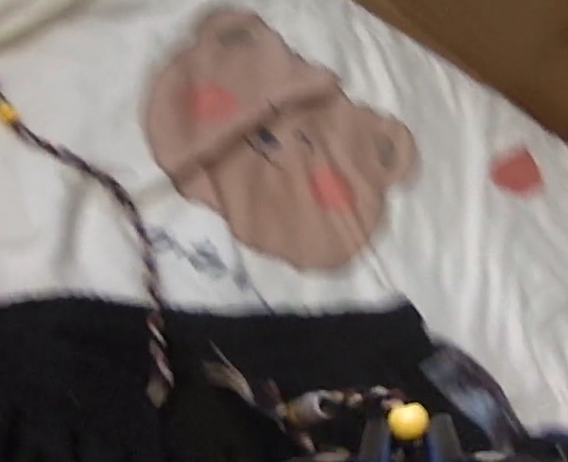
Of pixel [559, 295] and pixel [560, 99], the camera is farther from pixel [560, 99].
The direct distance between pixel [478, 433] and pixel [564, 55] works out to 417 millimetres.
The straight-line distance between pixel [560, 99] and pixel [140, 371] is 525 millimetres.
